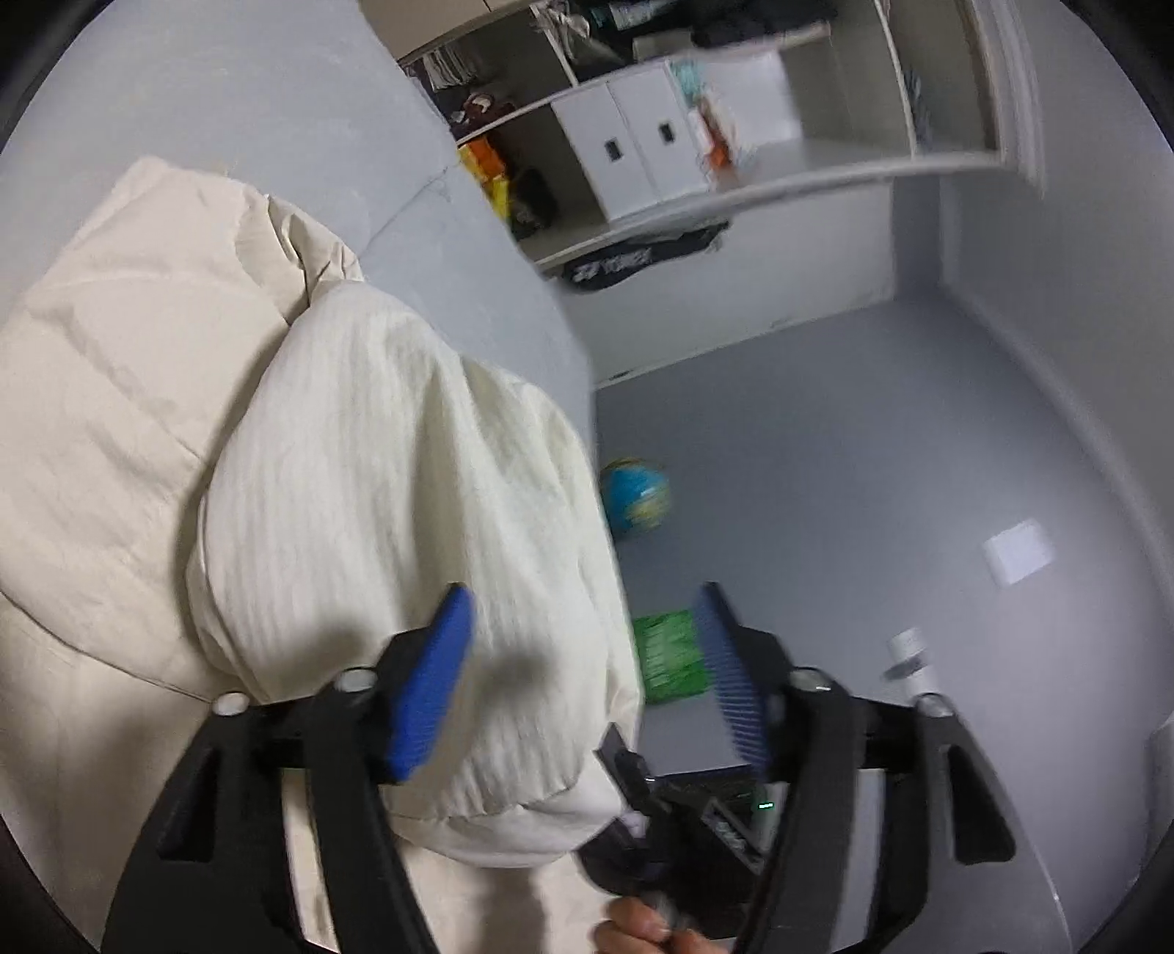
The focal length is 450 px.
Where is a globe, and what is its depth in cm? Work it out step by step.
Location: (635, 496)
Endpoints: (628, 460), (643, 529)
Size in the image = sqrt((643 - 628)**2 + (529 - 460)**2) = 71 px
Physical size ~ 26.8 cm
Depth = focal length * physical size / size in the image = 450 * 26.8 / 71 = 169.9 cm
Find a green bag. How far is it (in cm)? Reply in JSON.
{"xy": [668, 654], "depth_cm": 140.5}
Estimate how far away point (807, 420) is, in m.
1.940
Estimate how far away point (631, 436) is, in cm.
233.9
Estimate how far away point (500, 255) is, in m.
0.761
